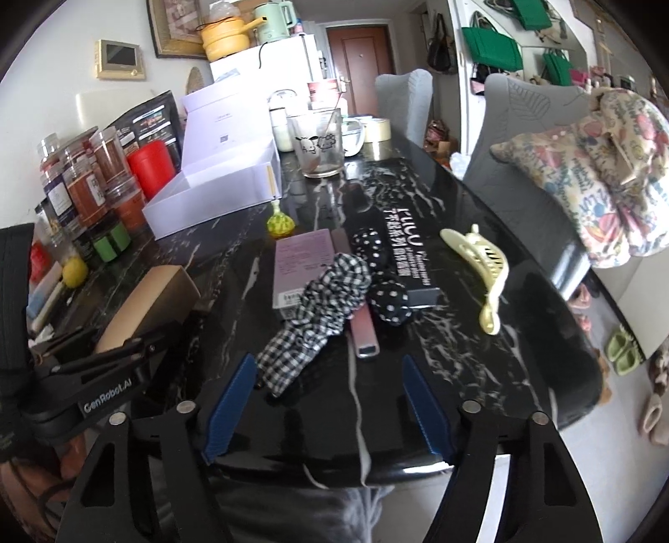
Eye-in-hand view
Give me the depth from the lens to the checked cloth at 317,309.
Roughly 14.7cm from the viewpoint.
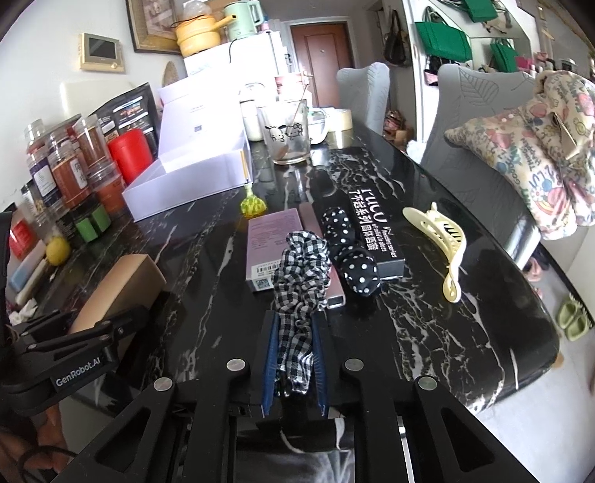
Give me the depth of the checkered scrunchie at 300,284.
Roughly 12.8cm from the viewpoint.
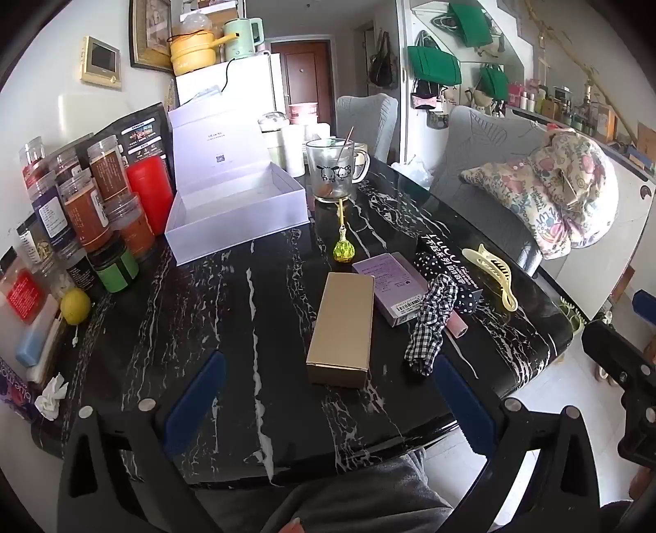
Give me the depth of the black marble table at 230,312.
Roughly 26.3cm from the viewpoint.
